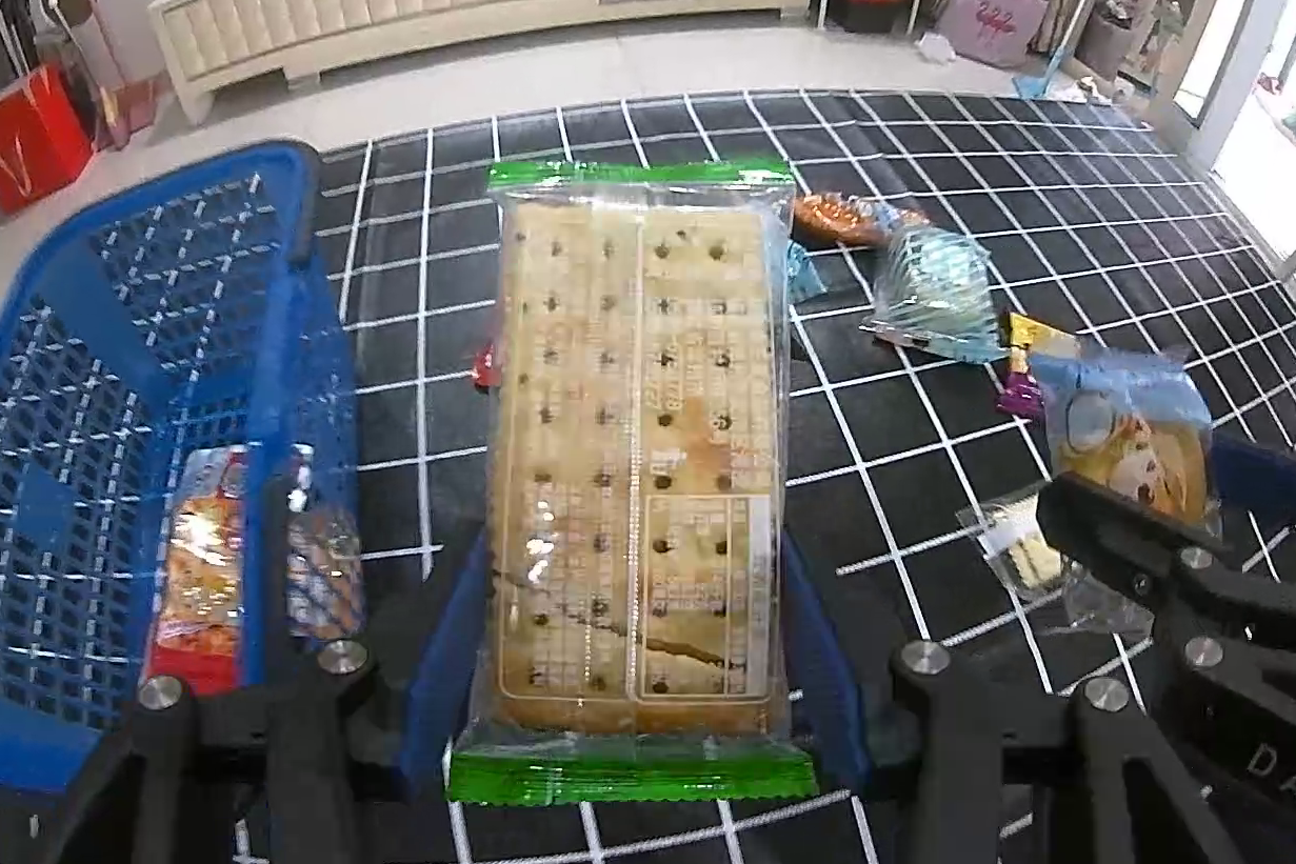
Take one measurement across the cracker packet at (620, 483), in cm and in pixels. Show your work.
Physical size ≈ 5.3 cm
Endpoints: (489, 484), (783, 482)
Size in pixels = sqrt((783 - 489)^2 + (484 - 482)^2) = 294 px
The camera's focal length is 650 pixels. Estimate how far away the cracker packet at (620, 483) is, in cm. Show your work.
Depth = focal length * physical size / size in pixels = 650 * 5.3 / 294 = 11.7 cm
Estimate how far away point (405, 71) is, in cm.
142.0
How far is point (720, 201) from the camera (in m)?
0.13
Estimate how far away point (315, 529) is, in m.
0.20
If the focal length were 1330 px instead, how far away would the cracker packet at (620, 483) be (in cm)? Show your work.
Depth = focal length * physical size / size in pixels = 1330 * 5.3 / 294 = 24.0 cm
